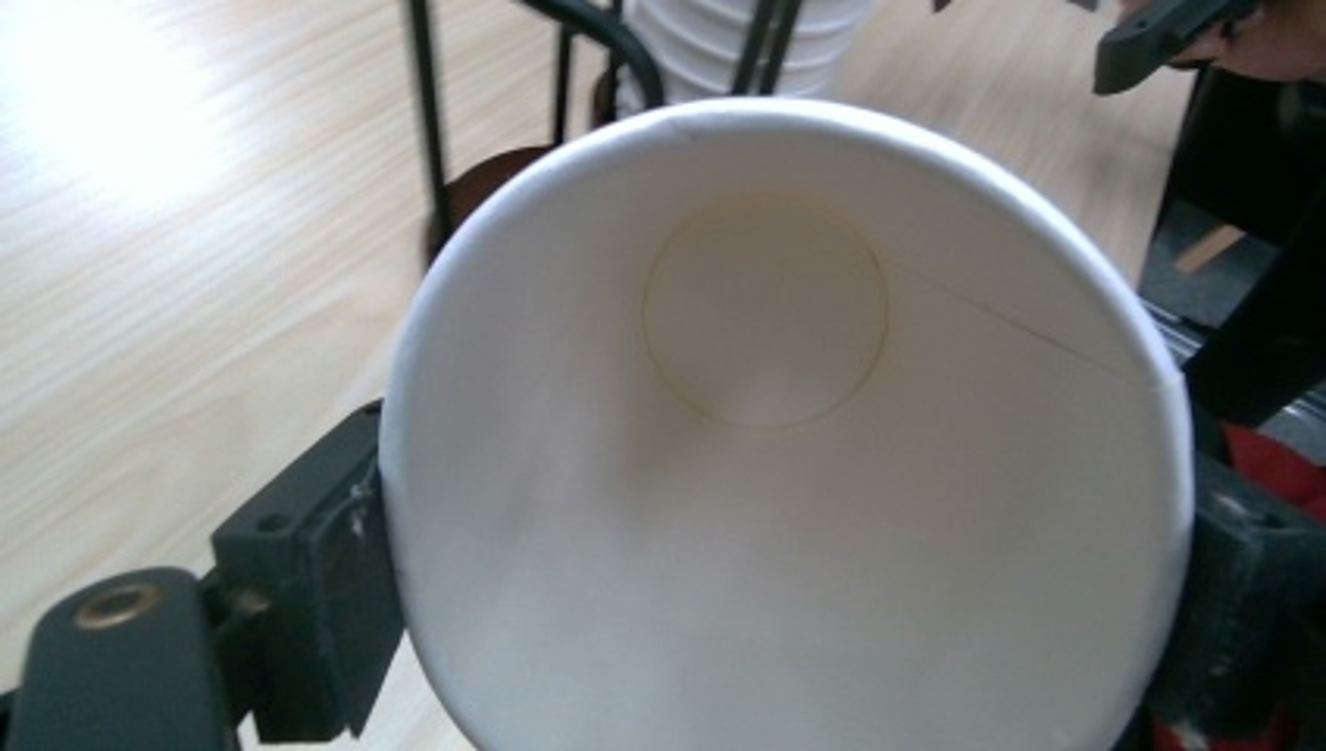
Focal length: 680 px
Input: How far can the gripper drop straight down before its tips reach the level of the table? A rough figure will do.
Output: About 107 mm.
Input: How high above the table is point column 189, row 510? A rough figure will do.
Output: About 0 mm.
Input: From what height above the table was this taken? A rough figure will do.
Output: About 202 mm.
